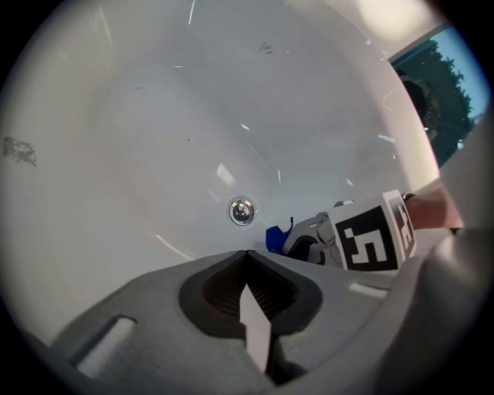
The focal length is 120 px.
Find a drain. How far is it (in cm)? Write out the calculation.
Location: (241, 211)
Edge pixels: (241, 198), (241, 225)
Apparent span = 225 − 198 = 27 px
True span ≈ 8.4 cm
Depth = focal length × true span / apparent span = 120 × 8.4 / 27 = 37.3 cm
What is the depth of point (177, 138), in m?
0.314
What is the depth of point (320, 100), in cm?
22.5
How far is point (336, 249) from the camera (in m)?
0.116
